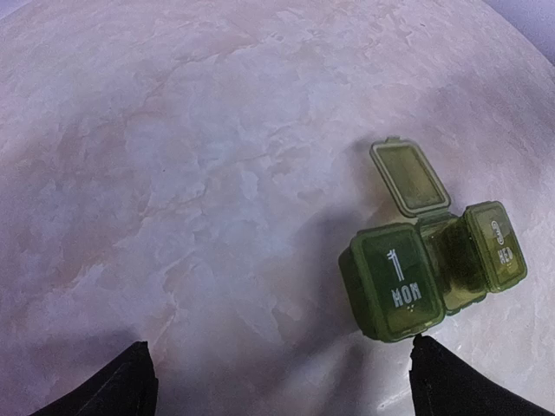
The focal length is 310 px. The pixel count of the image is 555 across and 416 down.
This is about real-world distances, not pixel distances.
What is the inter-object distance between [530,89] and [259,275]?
33.7 centimetres

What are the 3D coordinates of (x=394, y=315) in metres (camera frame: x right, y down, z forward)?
(0.038, 0.035, 0.092)

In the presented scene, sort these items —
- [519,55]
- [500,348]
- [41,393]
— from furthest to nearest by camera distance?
[519,55] > [500,348] > [41,393]

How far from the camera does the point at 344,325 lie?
0.11m

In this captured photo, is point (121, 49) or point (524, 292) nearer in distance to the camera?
point (524, 292)

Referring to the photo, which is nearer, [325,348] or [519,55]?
[325,348]

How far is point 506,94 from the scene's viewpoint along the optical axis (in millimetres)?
212

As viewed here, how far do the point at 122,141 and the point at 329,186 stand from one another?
100 millimetres

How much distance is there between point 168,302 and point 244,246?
37mm

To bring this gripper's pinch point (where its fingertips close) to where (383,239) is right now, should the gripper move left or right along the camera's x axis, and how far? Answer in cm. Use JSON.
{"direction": "right", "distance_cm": 3.6}

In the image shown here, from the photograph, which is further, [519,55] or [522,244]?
[519,55]

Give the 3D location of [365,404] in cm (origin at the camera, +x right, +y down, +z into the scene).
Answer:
(3.5, 7.8, 10.2)

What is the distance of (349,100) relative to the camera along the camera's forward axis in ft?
0.54

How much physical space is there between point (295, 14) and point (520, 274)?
8.56 inches

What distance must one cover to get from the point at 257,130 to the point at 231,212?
0.04 metres

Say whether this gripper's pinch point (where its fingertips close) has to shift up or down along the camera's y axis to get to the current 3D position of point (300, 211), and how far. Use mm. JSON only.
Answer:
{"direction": "up", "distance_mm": 49}

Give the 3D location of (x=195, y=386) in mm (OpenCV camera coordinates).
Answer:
(-30, 65, 96)

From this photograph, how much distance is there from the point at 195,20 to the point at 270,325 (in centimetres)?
19.2

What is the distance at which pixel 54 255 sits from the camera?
0.343 ft

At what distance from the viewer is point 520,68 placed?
0.25 meters

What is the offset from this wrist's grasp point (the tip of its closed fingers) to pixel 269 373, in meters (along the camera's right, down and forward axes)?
(-0.005, 0.011, 0.008)

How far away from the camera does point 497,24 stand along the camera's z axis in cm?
29.6

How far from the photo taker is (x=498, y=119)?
0.19m

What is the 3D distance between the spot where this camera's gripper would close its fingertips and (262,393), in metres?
0.02

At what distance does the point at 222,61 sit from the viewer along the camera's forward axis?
161 millimetres

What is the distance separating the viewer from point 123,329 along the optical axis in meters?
0.10

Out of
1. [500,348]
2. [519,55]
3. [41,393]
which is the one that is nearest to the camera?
[41,393]
